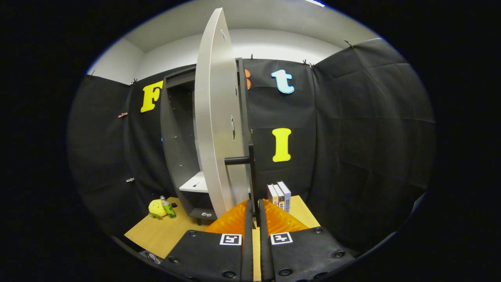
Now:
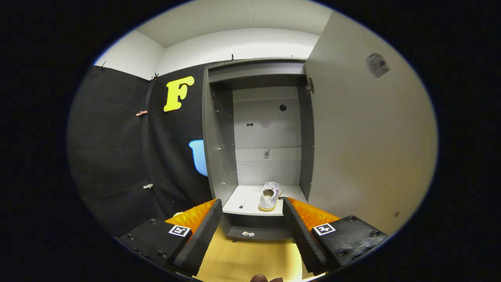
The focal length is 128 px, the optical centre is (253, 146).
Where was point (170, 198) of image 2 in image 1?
[149, 190]
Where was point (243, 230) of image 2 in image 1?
[202, 211]
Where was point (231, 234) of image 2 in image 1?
[192, 215]
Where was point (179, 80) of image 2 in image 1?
[153, 85]
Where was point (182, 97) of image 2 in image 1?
[155, 99]
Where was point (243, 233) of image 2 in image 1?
[202, 214]
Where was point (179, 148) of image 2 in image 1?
[154, 144]
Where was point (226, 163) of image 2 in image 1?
[183, 150]
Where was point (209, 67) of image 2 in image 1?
[167, 76]
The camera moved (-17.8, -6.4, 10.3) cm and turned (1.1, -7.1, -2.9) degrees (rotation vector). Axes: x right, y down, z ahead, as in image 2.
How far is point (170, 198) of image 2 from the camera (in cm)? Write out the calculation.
In image 1: (149, 190)
Lens distortion: too large to triangulate
Depth ≈ 82.8 cm
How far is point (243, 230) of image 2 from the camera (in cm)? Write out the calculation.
In image 1: (202, 211)
Lens distortion: too large to triangulate
Depth ≈ 51.1 cm
